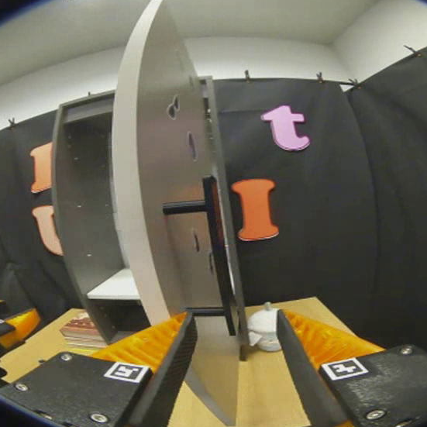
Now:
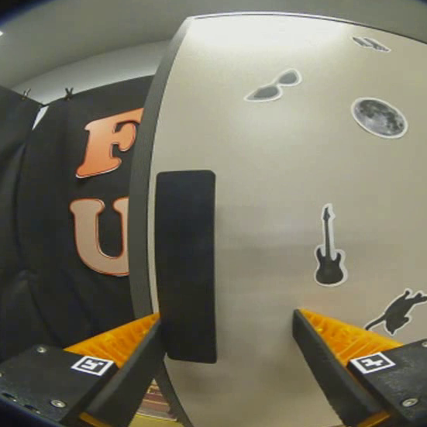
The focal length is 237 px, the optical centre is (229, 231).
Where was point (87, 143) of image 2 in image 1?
[34, 167]
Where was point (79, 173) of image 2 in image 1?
[33, 189]
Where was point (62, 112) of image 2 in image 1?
[10, 140]
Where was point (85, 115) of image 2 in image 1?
[27, 142]
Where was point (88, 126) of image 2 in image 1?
[32, 153]
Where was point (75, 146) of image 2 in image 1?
[26, 170]
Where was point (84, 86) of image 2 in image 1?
[22, 115]
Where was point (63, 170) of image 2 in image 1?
[22, 187]
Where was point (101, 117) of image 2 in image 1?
[40, 144]
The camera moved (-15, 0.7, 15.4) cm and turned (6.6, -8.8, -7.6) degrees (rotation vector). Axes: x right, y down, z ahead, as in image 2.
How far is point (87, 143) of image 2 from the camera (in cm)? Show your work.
Match in image 1: (34, 167)
Lens distortion: too large to triangulate
Estimated depth ≈ 63.3 cm
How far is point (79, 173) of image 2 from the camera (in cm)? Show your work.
Match in image 1: (33, 189)
Lens distortion: too large to triangulate
Estimated depth ≈ 64.9 cm
